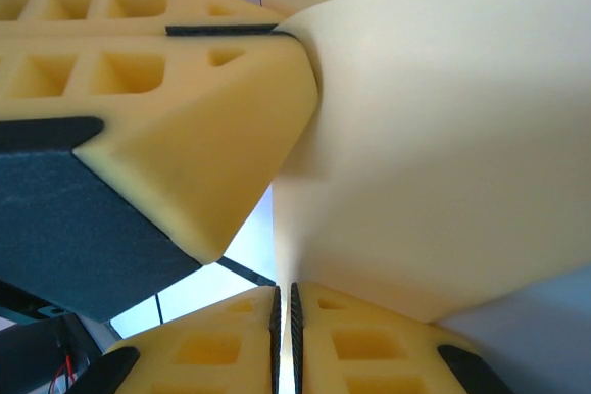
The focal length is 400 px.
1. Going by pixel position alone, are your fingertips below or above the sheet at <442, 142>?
below
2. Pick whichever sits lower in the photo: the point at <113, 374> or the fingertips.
the point at <113, 374>
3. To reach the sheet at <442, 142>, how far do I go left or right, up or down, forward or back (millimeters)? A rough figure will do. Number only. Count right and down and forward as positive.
[23, -47, -12]
